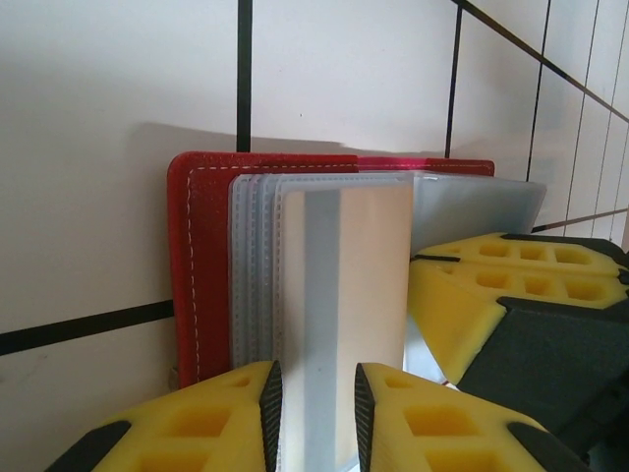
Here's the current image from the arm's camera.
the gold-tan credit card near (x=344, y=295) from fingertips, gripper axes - right 0.7 centimeters; up 1.0 centimeters; forward 2.1 centimeters
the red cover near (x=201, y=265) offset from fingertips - left 2.5 centimeters; up 3.0 centimeters; forward 0.3 centimeters
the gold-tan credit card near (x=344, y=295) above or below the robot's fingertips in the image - above
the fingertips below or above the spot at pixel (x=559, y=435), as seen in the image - above
